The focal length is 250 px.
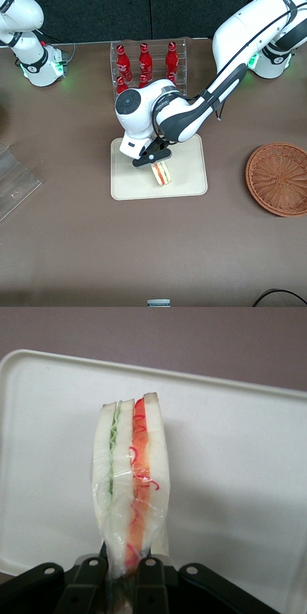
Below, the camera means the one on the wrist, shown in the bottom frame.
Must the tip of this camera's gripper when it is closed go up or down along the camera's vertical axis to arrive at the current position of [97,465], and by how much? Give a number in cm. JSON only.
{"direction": "up", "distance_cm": 5.1}

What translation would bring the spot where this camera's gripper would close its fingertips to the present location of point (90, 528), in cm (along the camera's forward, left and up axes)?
(12.8, 5.9, -2.6)

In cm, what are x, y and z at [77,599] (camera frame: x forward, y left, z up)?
(8.5, 2.7, -4.9)

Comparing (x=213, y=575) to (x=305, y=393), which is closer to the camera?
(x=213, y=575)

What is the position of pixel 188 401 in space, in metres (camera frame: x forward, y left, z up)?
(0.263, -0.037, 0.062)

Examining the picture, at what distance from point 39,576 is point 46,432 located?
213mm

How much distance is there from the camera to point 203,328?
25.4 cm

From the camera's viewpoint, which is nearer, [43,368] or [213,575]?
[213,575]

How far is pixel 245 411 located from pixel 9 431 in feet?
0.879

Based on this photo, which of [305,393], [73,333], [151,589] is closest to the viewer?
[151,589]

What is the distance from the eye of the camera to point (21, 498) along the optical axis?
298 millimetres

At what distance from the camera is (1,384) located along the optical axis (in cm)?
28.0

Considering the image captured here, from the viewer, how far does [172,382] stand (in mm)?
263

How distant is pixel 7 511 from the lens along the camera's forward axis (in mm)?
302

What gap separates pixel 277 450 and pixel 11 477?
0.304m

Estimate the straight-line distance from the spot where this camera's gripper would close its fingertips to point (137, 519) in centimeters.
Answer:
2.9

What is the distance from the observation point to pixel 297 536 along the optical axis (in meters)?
0.263

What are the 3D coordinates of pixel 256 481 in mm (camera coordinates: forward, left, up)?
(262, -108, -22)

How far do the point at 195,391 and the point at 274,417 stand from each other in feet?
0.275

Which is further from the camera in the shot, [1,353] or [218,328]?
[1,353]

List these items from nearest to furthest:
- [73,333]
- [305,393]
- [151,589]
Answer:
[151,589], [305,393], [73,333]

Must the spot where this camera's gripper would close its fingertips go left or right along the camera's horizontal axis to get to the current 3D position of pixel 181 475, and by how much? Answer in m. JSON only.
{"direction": "right", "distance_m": 0.047}

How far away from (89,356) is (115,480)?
0.580 feet

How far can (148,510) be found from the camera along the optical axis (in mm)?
147

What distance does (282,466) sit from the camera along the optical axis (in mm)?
258

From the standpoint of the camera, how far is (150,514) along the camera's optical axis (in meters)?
0.147

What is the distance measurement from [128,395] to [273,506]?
0.639 ft
